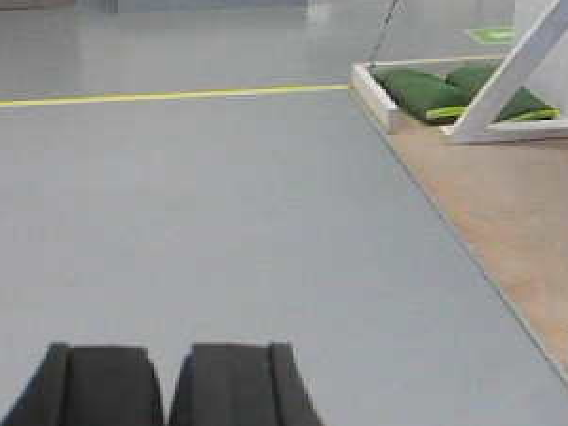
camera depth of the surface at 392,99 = 3113 millimetres
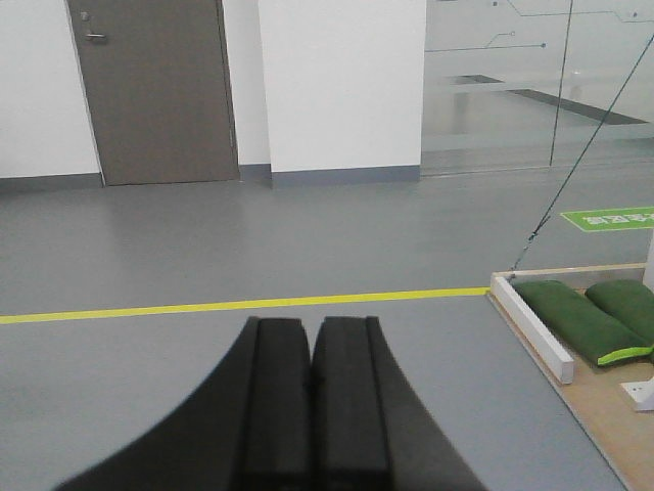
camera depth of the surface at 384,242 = 2314 millimetres
